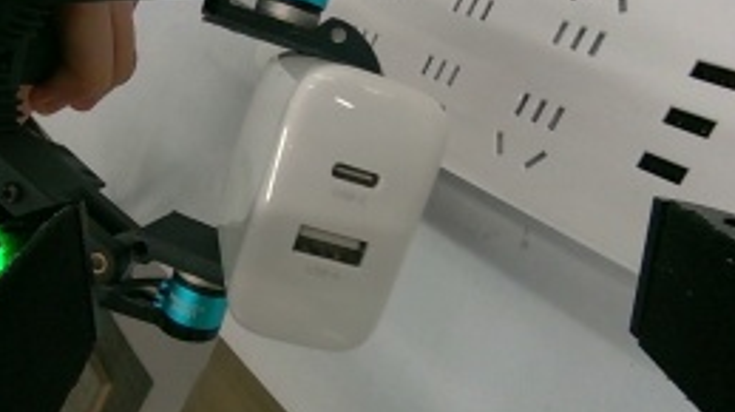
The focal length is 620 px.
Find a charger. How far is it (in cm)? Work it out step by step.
Position in the image: (336, 220)
Endpoints: (273, 337), (367, 72)
Apparent span = sqrt((367 - 273)**2 + (337 - 72)**2) = 281 px
Actual span ~ 4.6 cm
Depth = focal length * actual span / apparent span = 620 * 4.6 / 281 = 10.1 cm
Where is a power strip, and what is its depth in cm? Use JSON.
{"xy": [620, 32], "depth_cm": 18.3}
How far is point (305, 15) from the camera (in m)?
0.129
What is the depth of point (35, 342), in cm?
7.6
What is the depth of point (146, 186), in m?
0.390
